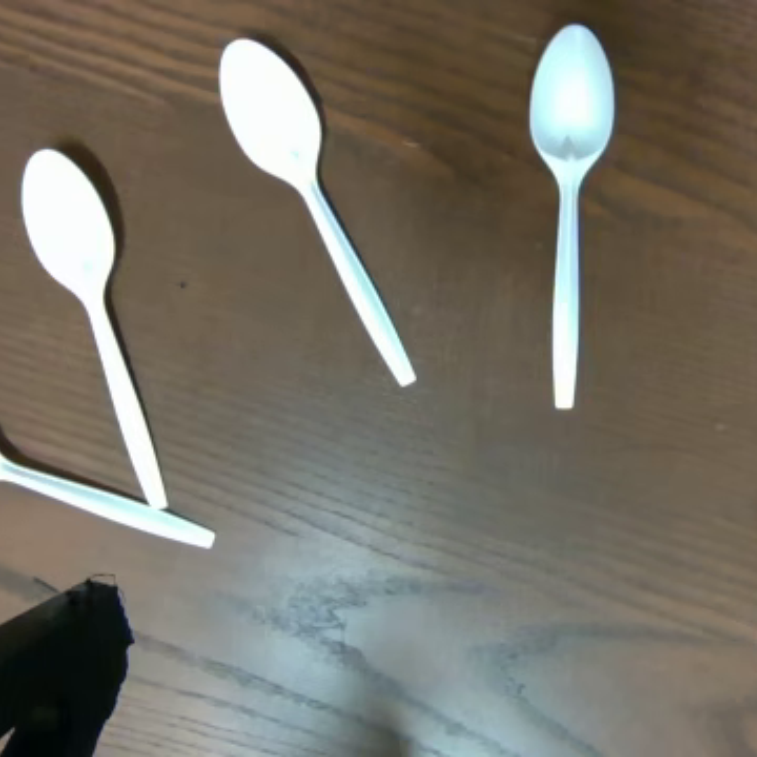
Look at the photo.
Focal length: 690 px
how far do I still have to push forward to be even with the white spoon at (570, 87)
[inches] 10.1in ahead.
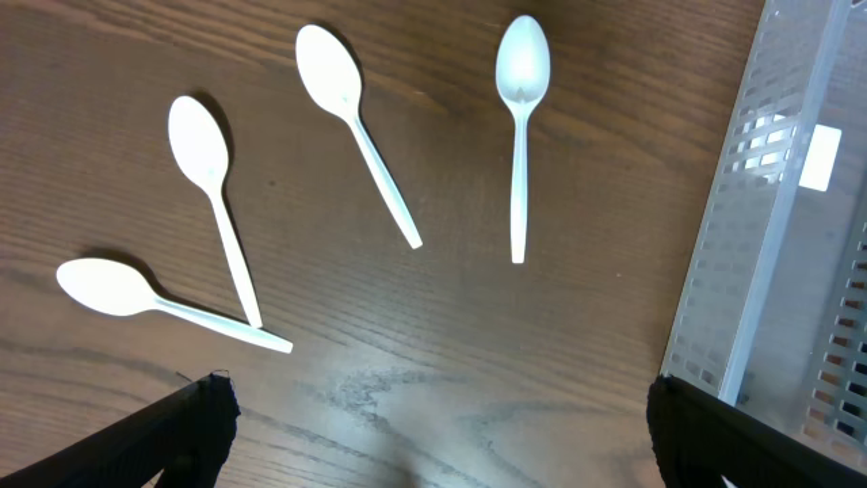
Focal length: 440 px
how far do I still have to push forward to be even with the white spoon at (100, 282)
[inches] 7.7in ahead.
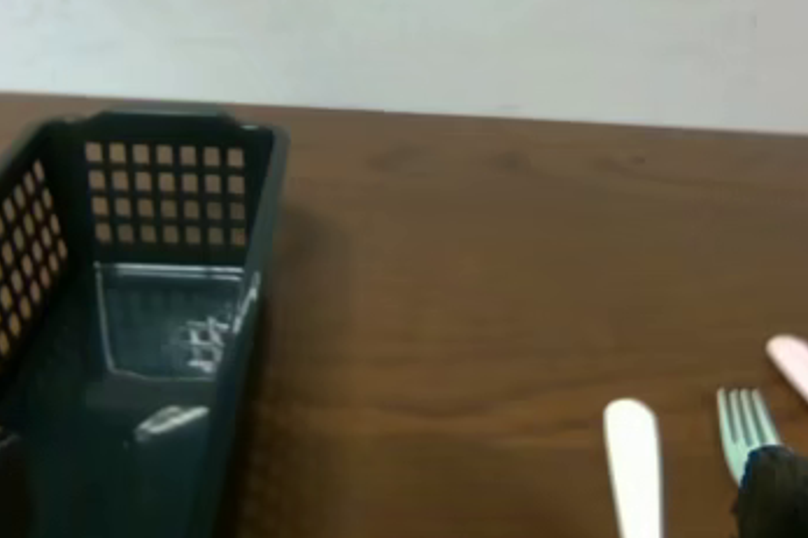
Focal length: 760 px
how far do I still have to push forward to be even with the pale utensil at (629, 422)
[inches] 7.7in ahead.
